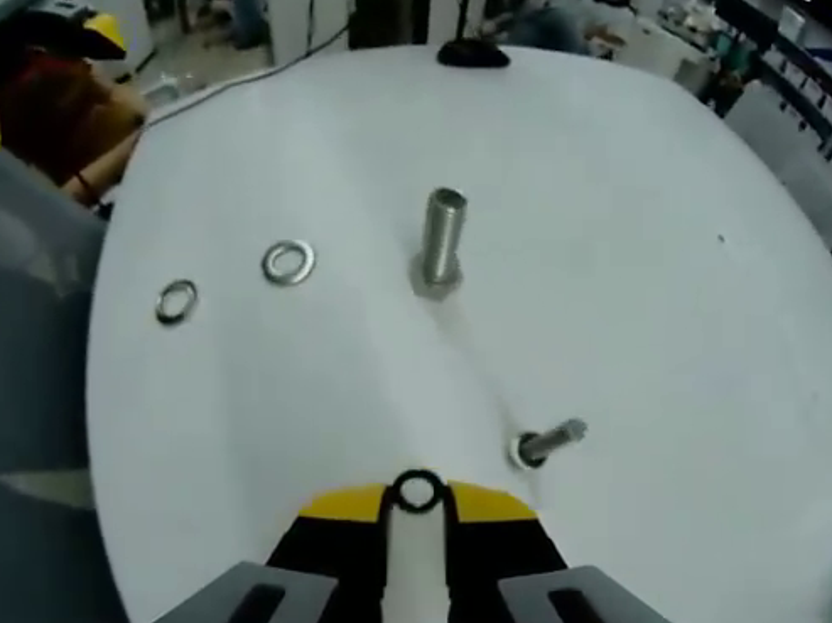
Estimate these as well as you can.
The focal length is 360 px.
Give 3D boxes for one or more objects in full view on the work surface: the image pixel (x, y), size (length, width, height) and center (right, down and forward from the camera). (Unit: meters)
- silver metal bolt: [530, 451]; [0.017, 0.011, 0.059]; [0.056, 0.058, 0.141] m
- silver metal bolt: [436, 272]; [0.031, 0.018, 0.066]; [0.010, -0.034, 0.188] m

